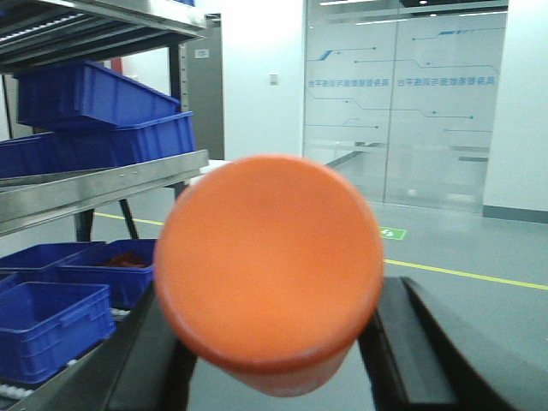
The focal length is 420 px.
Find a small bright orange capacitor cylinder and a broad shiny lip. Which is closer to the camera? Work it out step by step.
Small bright orange capacitor cylinder: pixel (268, 258), depth ≈ 8.0 cm
Broad shiny lip: pixel (94, 183), depth ≈ 102.6 cm
Comparison: 8.0 < 102.6
Closer to the camera: small bright orange capacitor cylinder
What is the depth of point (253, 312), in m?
0.075
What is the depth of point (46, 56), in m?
1.098
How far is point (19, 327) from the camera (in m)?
1.096
